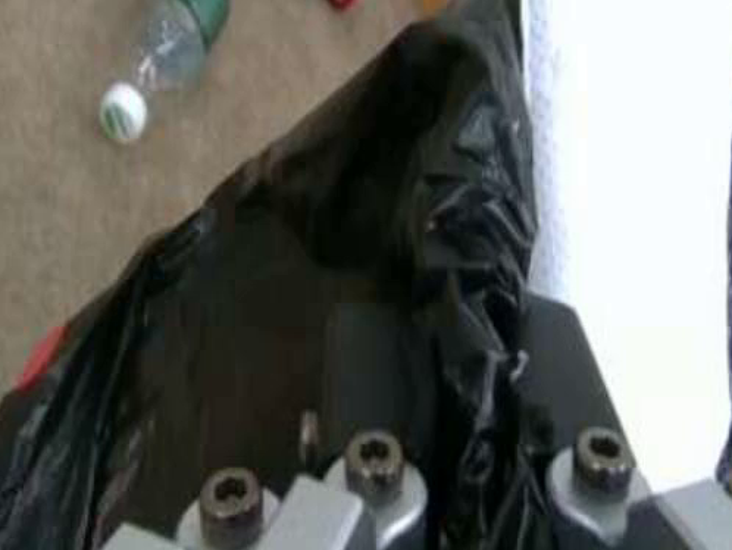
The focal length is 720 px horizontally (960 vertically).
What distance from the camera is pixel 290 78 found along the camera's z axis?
0.737 m

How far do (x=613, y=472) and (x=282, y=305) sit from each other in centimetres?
5.7

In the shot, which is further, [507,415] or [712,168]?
[712,168]

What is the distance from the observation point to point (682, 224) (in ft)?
0.476

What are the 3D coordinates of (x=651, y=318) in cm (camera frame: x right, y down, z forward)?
(5.7, 0.6, 14.1)

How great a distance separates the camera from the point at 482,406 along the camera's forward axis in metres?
0.098

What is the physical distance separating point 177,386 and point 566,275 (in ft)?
0.232

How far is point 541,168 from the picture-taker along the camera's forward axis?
5.00 inches

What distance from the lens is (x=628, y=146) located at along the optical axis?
13.5cm

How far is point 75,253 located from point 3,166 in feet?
0.212

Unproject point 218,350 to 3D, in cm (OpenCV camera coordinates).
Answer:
(-2.5, 1.0, 12.2)

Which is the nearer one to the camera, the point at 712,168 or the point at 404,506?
the point at 404,506

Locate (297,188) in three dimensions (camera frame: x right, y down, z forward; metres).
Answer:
(-0.012, -0.011, 0.124)

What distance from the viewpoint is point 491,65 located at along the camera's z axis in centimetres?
11.8

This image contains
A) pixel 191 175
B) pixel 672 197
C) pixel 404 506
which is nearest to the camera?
pixel 404 506

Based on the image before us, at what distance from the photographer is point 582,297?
13.2cm

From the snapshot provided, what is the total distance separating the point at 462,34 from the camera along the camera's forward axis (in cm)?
12.2

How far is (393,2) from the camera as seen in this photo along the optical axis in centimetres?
92.2

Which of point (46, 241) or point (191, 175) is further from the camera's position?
point (191, 175)

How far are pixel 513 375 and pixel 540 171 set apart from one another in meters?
0.035

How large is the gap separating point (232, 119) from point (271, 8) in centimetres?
13.2

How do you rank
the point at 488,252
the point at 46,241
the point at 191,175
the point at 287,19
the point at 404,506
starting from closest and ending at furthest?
1. the point at 404,506
2. the point at 488,252
3. the point at 46,241
4. the point at 191,175
5. the point at 287,19
